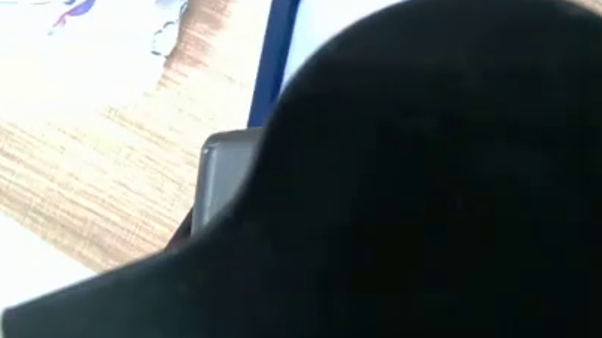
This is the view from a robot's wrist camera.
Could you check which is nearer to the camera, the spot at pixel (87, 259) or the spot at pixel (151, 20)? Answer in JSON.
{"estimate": "spot at pixel (151, 20)"}
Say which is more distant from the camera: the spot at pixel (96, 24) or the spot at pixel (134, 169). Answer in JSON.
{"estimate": "spot at pixel (134, 169)"}
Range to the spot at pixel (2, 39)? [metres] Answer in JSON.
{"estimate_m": 0.231}
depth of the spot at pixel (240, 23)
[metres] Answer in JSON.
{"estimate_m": 0.268}
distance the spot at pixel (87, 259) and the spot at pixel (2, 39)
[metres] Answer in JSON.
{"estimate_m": 0.125}
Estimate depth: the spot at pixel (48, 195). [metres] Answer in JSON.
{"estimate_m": 0.299}
